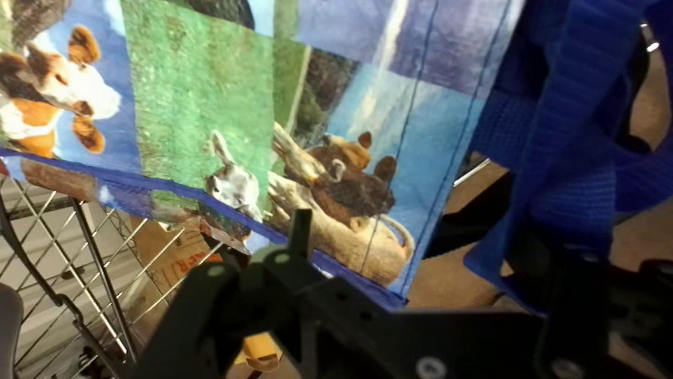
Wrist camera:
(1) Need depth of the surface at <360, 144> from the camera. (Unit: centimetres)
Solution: It's 17.9 cm away.
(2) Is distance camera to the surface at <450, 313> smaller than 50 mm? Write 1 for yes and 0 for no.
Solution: 0
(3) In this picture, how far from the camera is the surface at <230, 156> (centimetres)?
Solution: Looks like 21.9 cm.
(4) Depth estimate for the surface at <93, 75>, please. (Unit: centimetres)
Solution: Somewhere near 21.6 cm.
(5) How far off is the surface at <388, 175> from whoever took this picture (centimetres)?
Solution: It's roughly 17.9 cm from the lens.
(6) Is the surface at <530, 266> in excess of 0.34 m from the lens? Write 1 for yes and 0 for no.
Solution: 0
